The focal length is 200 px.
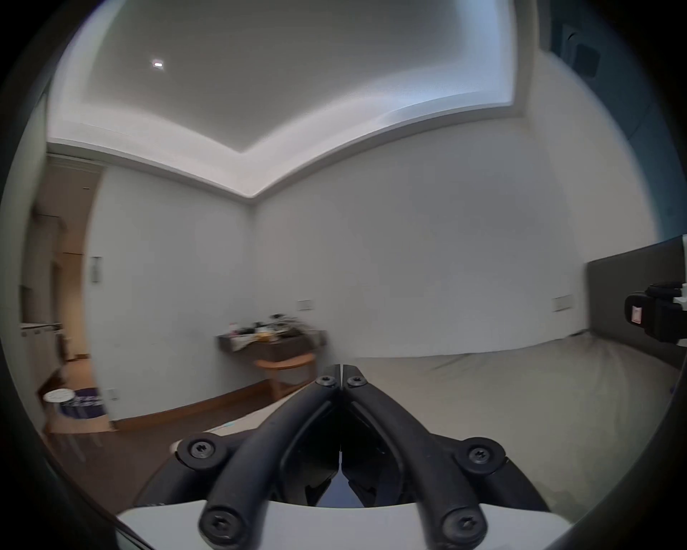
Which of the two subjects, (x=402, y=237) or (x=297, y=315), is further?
(x=297, y=315)

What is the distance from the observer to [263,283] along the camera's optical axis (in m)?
2.31

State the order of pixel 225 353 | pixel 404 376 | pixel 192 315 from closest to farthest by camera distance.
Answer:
1. pixel 404 376
2. pixel 192 315
3. pixel 225 353

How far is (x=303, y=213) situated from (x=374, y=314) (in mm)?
1259

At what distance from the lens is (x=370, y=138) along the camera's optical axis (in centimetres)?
156.7

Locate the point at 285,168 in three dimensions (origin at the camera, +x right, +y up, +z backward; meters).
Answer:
(-0.690, 1.282, -2.145)

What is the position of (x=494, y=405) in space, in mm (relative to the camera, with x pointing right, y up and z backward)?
(617, -528, -569)

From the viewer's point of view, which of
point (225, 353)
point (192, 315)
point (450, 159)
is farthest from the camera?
point (225, 353)

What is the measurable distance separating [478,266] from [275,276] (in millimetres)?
1975

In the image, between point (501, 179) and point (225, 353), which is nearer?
point (501, 179)

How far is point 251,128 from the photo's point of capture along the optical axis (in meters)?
1.56

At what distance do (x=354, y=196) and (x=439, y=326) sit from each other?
132.5cm

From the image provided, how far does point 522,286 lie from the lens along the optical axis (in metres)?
1.07

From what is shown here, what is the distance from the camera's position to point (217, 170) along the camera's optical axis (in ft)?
6.38

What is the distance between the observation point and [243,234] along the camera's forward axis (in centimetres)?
232.9

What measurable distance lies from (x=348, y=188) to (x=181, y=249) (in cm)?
178.6

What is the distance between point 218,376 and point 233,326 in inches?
26.20

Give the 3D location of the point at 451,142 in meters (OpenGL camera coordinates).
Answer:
(0.924, 1.145, -1.337)

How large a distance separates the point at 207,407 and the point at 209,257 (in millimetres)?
1627

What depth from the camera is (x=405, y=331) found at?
1491 mm

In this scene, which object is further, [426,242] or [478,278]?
[426,242]

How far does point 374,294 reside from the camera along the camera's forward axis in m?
1.63

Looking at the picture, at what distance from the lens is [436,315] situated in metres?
1.38
